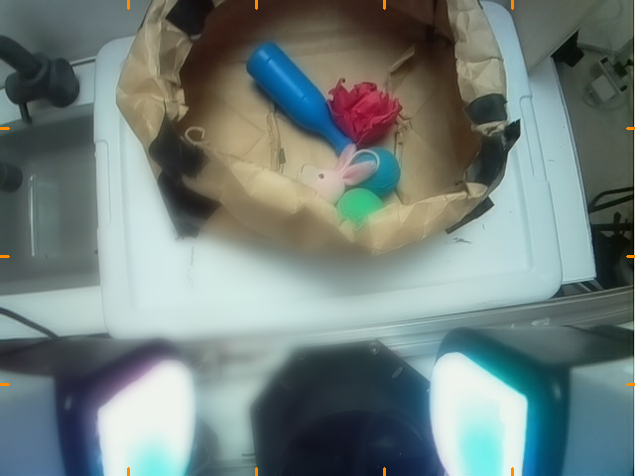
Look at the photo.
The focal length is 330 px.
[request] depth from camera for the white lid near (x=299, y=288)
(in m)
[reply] 0.273
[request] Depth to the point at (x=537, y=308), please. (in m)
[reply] 0.266
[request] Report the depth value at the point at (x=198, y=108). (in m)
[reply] 0.292
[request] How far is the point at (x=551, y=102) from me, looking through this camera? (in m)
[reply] 0.280
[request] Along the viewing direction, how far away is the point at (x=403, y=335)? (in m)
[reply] 0.265
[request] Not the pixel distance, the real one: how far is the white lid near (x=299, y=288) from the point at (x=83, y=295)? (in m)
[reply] 0.204
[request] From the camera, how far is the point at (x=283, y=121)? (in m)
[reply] 0.287
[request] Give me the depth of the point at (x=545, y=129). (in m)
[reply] 0.278
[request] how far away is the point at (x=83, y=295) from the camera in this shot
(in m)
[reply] 0.297
